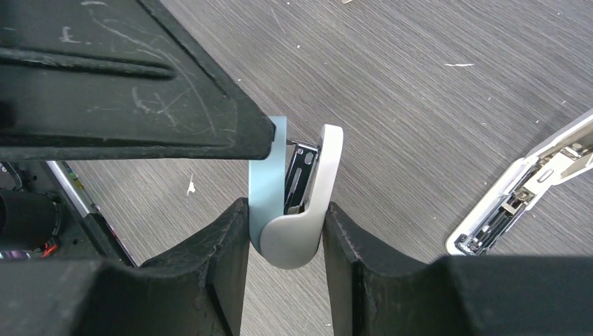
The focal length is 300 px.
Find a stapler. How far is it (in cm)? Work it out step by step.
Pixel: (556, 161)
Endpoints: (509, 167), (537, 202)
Size in pixels = √((537 − 509)² + (202 − 167)²) = 45 px
Actual size ≈ 3.5 cm
Depth = focal length × actual size / size in pixels = 300 × 3.5 / 45 = 23.3 cm
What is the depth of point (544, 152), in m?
0.219
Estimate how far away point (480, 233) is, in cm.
23.8
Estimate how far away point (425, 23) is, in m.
0.297
